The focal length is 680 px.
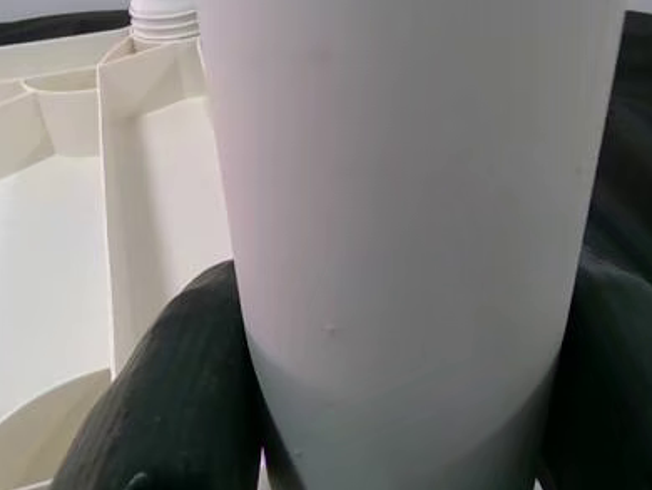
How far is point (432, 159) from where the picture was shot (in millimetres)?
54

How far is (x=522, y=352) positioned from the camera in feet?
0.211

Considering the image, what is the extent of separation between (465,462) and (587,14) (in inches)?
1.74

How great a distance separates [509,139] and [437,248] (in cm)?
1.1

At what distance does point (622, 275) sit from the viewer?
0.262 feet

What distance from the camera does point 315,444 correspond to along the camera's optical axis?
0.229ft

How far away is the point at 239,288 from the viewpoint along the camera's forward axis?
0.069m

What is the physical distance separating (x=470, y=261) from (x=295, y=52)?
0.023 meters

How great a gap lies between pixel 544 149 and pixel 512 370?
0.022 meters

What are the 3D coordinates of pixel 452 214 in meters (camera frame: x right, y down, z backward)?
(0.010, -0.003, -0.056)

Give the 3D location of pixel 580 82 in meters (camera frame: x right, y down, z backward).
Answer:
(0.021, -0.014, -0.056)

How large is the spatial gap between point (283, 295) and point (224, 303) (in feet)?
0.038

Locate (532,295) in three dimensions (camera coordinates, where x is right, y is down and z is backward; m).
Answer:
(0.019, 0.005, -0.062)

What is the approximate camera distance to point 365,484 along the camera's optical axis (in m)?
0.070

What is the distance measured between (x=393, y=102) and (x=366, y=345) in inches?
0.86

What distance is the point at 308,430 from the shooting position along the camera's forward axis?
0.227 ft

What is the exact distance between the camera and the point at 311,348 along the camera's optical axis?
6.4 cm

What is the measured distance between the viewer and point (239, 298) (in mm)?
71
